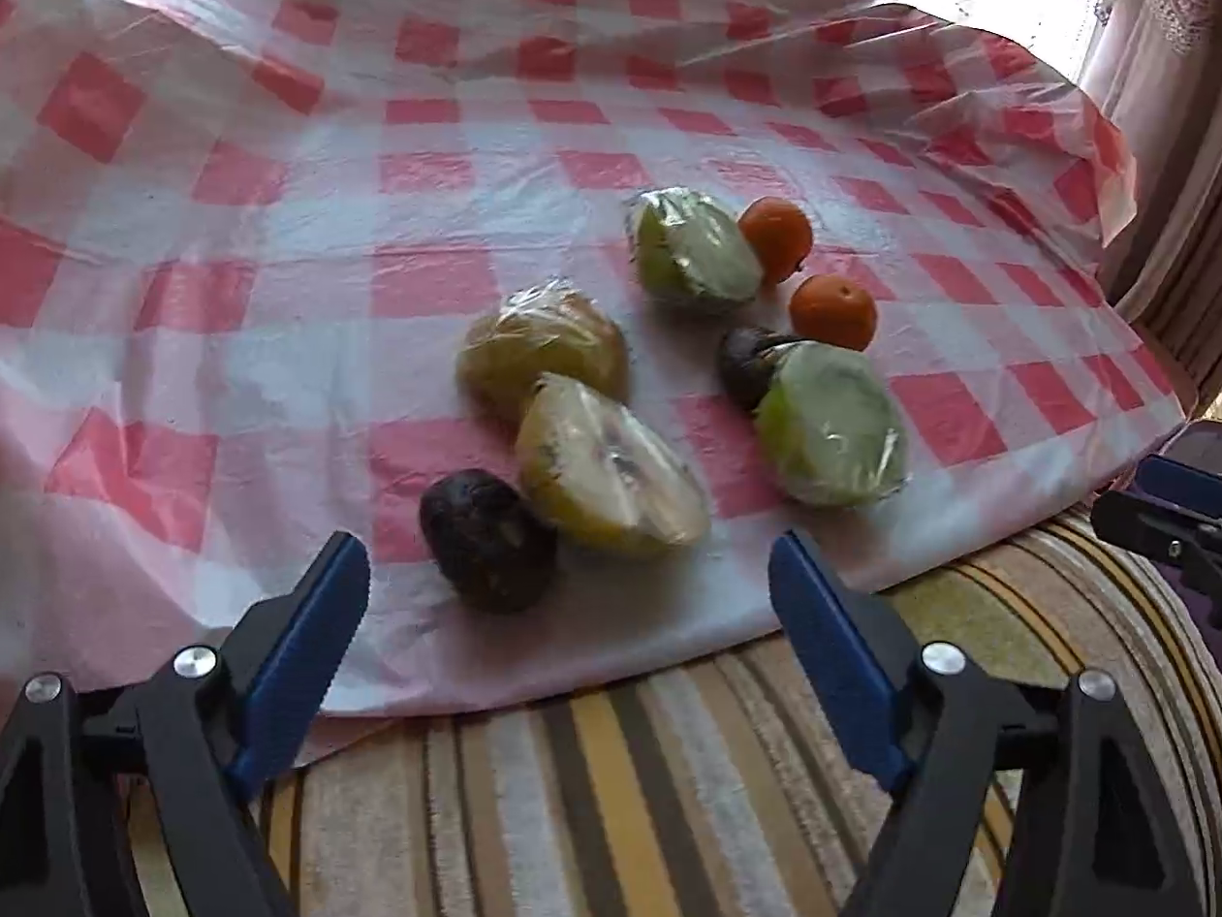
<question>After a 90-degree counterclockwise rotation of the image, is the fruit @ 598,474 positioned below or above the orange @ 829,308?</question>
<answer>below</answer>
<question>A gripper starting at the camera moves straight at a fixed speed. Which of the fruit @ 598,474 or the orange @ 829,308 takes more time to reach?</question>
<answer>the orange</answer>
